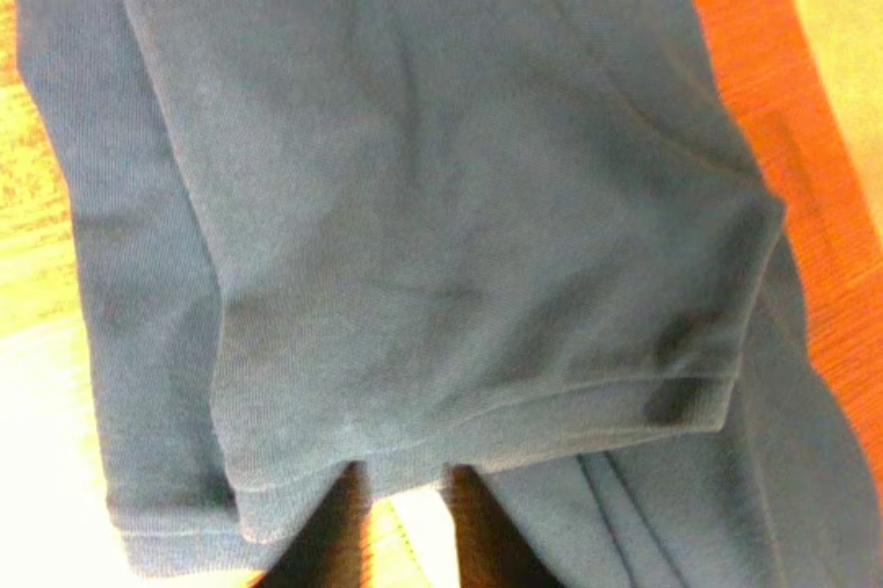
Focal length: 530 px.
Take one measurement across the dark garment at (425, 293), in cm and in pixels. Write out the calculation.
Actual size ~ 27.0 cm
Opposite edges: (82, 293), (798, 293)
Size in the image = 798 - 82 = 716 px
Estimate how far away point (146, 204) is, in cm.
16.7
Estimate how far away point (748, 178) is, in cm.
19.5
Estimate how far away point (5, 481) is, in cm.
16.2
